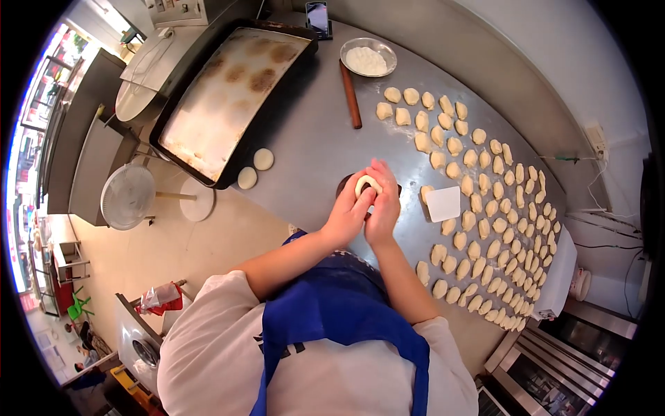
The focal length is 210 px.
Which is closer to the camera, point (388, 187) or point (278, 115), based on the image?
point (388, 187)

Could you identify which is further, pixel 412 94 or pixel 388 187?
pixel 412 94

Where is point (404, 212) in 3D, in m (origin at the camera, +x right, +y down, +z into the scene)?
(0.219, 0.021, 0.619)

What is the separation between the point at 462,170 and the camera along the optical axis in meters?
0.62

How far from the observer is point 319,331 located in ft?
0.65

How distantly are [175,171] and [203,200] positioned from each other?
1.012 feet

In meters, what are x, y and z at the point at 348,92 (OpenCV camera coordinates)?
(0.050, -0.360, 0.604)

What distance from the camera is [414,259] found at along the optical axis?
2.003ft

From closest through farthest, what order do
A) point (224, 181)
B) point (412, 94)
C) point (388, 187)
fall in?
point (388, 187) → point (224, 181) → point (412, 94)

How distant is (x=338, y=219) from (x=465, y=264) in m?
0.53

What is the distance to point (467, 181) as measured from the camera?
0.59m

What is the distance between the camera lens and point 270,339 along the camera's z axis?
0.612 feet

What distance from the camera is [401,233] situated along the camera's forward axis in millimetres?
616

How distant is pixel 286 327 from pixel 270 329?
0.02m

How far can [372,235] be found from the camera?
1.110ft

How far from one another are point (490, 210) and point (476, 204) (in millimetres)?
73

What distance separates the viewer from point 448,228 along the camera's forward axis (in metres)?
0.58

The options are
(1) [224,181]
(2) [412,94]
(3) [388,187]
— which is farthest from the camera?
(2) [412,94]

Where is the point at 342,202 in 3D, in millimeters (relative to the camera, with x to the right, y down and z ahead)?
(16, -6, 346)

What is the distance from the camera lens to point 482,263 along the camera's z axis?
0.58 meters

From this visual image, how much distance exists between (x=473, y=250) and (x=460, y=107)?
19.82 inches

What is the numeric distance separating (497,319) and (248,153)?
111.5 centimetres

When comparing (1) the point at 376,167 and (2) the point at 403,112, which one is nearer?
(1) the point at 376,167
